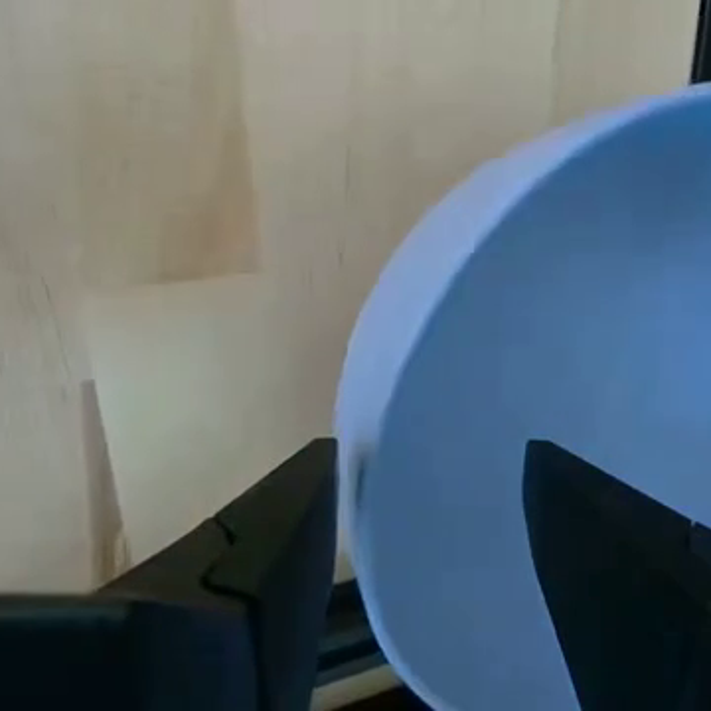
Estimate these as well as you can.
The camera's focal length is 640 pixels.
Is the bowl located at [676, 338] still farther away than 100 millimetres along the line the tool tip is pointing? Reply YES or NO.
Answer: NO
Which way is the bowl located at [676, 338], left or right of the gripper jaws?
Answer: right
